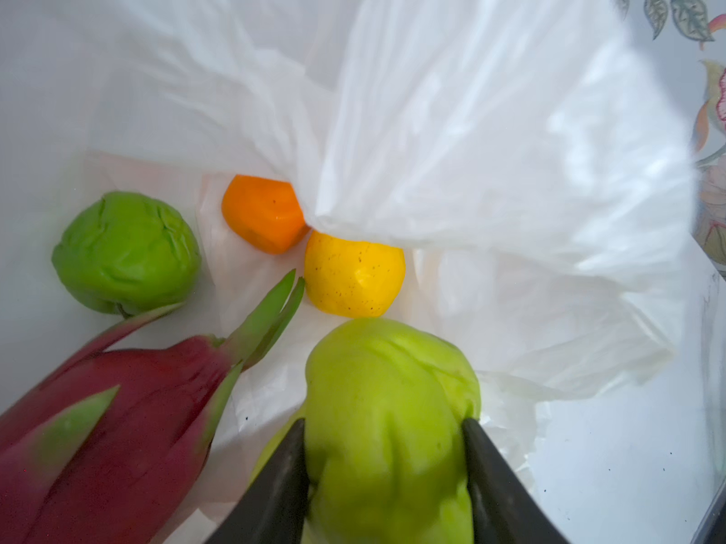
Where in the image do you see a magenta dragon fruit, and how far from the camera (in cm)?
[96,424], 13.2 cm

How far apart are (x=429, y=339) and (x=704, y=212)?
690 millimetres

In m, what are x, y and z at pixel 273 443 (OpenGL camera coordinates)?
(-0.033, -0.060, -0.120)

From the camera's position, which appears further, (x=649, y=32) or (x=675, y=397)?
(x=649, y=32)

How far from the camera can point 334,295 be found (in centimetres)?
20.4

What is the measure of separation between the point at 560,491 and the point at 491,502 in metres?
0.269

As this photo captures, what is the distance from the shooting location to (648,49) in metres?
0.475

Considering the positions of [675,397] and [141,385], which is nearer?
[141,385]

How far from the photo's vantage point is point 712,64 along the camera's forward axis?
1.373 ft

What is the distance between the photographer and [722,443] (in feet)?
1.039

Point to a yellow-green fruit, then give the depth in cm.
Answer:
(379, 367), 8.2 cm

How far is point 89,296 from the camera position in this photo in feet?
0.601

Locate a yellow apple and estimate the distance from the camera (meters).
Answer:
(353,273), 0.200 meters

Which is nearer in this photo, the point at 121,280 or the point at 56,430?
the point at 56,430

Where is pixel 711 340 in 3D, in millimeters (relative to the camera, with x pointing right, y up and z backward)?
(462, -85, -369)

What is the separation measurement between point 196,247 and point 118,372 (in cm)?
8.7

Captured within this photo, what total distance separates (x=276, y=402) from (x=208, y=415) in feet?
0.216

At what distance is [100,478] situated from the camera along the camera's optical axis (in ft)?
0.435

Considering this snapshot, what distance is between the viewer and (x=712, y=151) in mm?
444

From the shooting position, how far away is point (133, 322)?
17.9 centimetres
